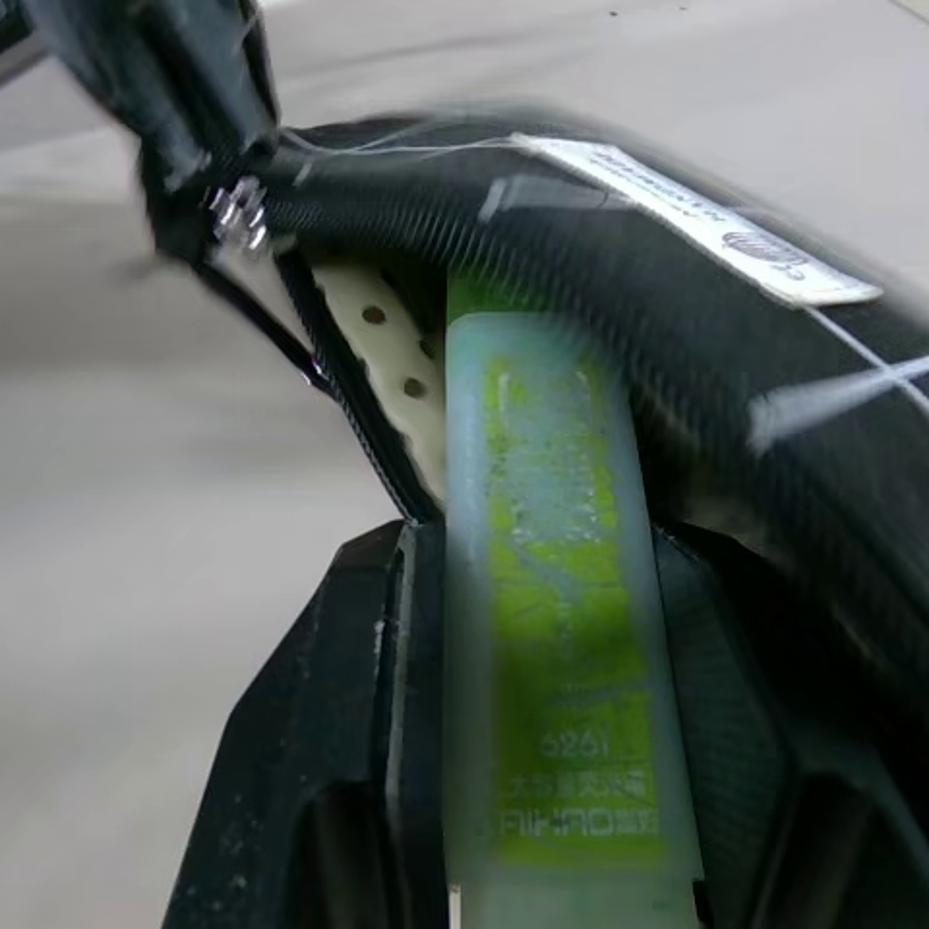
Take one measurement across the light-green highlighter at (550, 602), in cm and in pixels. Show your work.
Real size ≈ 2.2 cm
Edges: (448, 602), (659, 602)
Apparent size = 659 − 448 = 211 px
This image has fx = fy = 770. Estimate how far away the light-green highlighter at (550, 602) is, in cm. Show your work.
Distance = focal length × real size / apparent size = 770 × 2.2 / 211 = 8.0 cm
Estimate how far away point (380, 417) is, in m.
0.106
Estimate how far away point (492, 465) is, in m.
0.089
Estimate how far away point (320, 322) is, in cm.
10.5
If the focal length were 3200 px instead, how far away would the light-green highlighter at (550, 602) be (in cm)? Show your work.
Distance = focal length × real size / apparent size = 3200 × 2.2 / 211 = 33.4 cm
